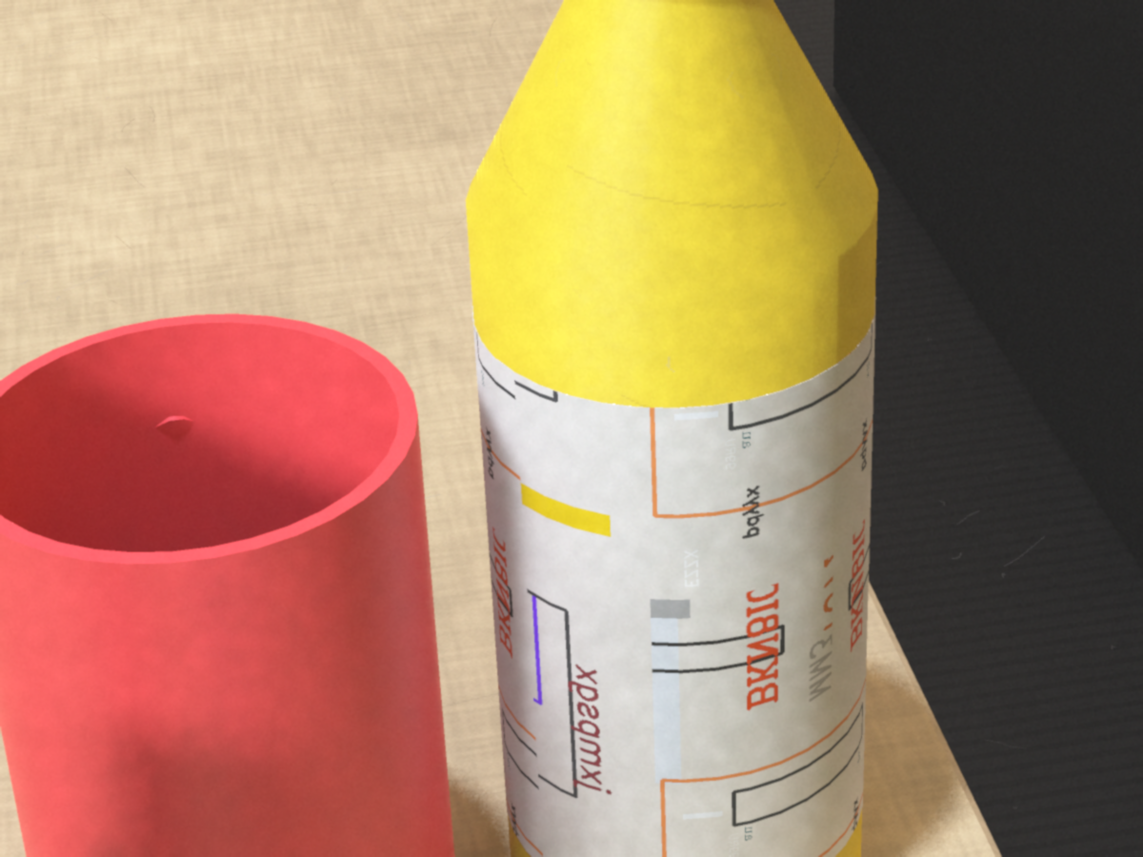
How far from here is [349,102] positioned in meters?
0.794

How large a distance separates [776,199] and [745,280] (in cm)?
1.4

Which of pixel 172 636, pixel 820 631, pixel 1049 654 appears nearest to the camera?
pixel 172 636

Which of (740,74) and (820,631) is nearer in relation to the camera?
(740,74)

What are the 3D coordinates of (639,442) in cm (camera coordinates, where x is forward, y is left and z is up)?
(41.5, -1.1, -0.2)

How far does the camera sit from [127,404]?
0.457 m

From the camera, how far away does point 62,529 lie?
458 millimetres

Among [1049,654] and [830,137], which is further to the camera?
[1049,654]

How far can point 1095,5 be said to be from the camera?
1.651 m

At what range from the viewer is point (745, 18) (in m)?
0.401

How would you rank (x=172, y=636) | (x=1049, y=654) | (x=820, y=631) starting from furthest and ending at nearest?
(x=1049, y=654)
(x=820, y=631)
(x=172, y=636)

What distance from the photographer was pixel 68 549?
1.298ft

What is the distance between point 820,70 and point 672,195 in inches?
79.03

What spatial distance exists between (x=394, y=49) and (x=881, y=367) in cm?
114.7

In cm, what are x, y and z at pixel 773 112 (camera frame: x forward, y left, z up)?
(40.4, -3.1, 4.8)

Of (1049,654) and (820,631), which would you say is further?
(1049,654)

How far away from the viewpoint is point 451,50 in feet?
2.702

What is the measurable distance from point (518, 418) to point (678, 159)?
0.177 feet

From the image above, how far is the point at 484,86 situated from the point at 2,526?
0.421m

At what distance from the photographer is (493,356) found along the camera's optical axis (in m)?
0.427

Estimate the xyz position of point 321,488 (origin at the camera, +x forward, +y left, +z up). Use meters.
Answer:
(0.465, 0.044, -0.011)

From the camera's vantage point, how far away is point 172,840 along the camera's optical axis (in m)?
0.421

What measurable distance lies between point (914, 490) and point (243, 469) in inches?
53.50
